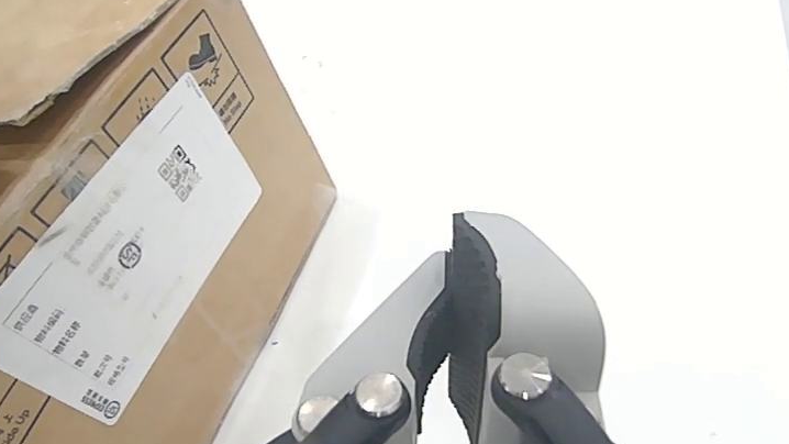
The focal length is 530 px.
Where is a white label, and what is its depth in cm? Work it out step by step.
Location: (113, 243)
Edges: (32, 386), (231, 139)
Size in pixels = √((231 - 32)² + (386 - 139)²) = 317 px
True size ≈ 12.7 cm
Distance = focal length × true size / size in pixels = 530 × 12.7 / 317 = 21.2 cm
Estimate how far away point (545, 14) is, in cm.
43.3
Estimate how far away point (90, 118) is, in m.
0.183
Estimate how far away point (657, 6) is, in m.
0.418
